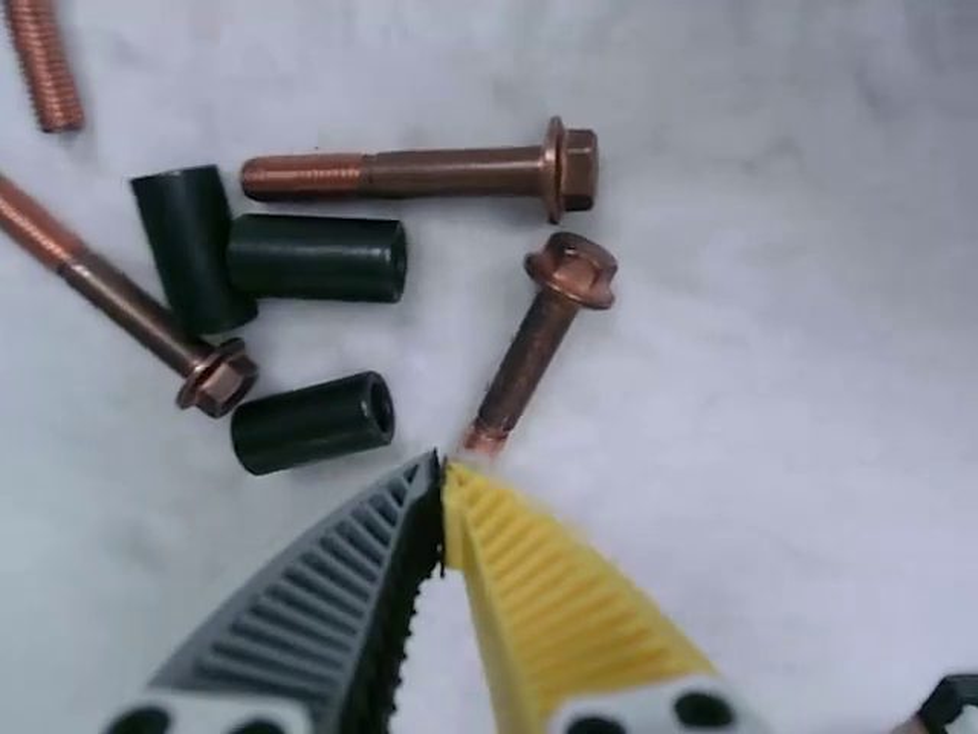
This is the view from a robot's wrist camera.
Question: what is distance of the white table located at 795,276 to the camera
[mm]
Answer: The camera is 149 millimeters from the white table located at 795,276.

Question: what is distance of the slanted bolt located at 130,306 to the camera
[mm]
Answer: The camera is 151 millimeters from the slanted bolt located at 130,306.

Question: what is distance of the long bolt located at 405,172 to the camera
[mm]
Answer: The camera is 134 millimeters from the long bolt located at 405,172.

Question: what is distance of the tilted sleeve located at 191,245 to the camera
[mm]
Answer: The camera is 139 millimeters from the tilted sleeve located at 191,245.

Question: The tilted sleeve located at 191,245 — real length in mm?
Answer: 33 millimeters or so.

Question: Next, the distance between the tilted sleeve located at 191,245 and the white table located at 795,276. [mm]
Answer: Somewhere around 126 millimeters.

